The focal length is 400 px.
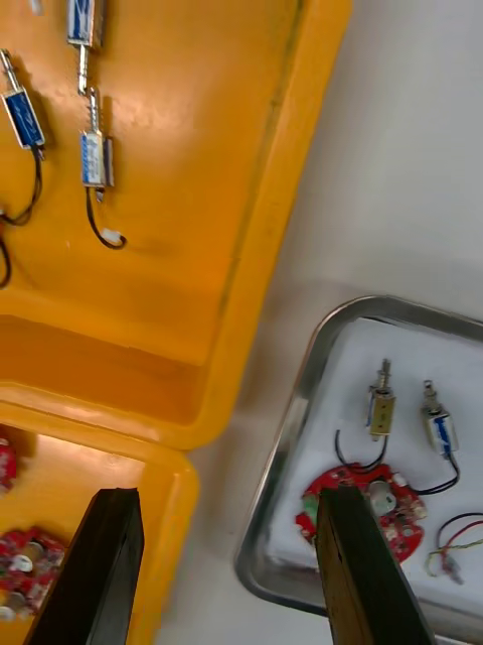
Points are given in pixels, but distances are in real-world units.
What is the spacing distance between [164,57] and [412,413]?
10.80 inches

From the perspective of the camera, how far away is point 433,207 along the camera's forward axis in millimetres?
237

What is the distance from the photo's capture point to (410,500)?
0.933ft

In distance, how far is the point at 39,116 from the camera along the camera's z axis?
233mm

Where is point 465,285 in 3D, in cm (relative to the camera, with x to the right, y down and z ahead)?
(14.9, -1.7, 25.0)

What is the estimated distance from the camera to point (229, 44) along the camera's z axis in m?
0.215

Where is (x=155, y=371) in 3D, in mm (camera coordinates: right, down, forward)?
(-51, 39, 261)

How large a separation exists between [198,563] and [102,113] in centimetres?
35.2

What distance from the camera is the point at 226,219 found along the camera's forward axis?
245 mm

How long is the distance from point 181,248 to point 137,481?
19.0 cm

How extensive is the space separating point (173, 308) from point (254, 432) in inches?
4.34

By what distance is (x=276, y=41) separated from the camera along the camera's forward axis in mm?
213

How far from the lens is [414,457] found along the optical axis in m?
0.286

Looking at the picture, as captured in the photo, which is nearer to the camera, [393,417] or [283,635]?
[393,417]

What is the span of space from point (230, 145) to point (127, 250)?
0.092m

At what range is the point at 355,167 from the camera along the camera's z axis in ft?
0.764

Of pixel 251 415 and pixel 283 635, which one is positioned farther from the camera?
pixel 283 635

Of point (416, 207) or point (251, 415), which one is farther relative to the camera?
point (251, 415)

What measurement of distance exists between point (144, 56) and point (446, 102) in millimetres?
171

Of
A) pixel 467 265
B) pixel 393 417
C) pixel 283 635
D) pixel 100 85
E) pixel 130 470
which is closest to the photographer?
pixel 100 85

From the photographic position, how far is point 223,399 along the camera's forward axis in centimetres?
21.0

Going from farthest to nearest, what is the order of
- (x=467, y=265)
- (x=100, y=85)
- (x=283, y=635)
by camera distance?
1. (x=283, y=635)
2. (x=467, y=265)
3. (x=100, y=85)

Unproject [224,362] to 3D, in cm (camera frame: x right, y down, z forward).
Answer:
(-0.4, 2.5, 20.3)
